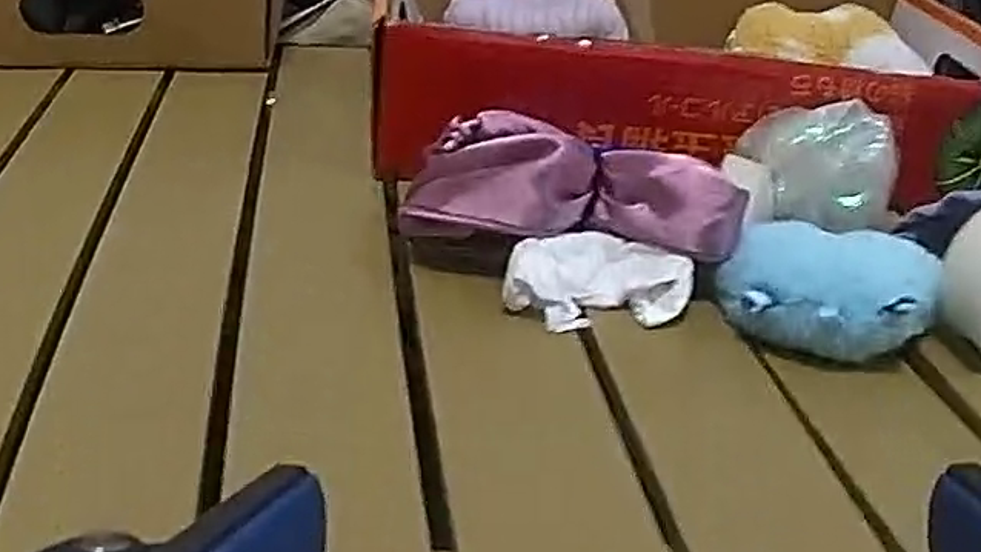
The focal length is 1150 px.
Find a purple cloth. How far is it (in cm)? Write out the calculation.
Position in the image: (502, 169)
Edge pixels: (419, 169), (746, 198)
Size in pixels = √((746 - 419)² + (198 - 169)²) = 328 px
True size ≈ 11.8 cm
Distance from the camera = focal length × true size / size in pixels = 1150 × 11.8 / 328 = 41.4 cm
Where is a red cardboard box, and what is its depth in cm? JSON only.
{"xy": [672, 93], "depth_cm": 49.4}
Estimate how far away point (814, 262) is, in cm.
39.4
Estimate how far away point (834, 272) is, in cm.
38.9
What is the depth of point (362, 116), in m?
0.57
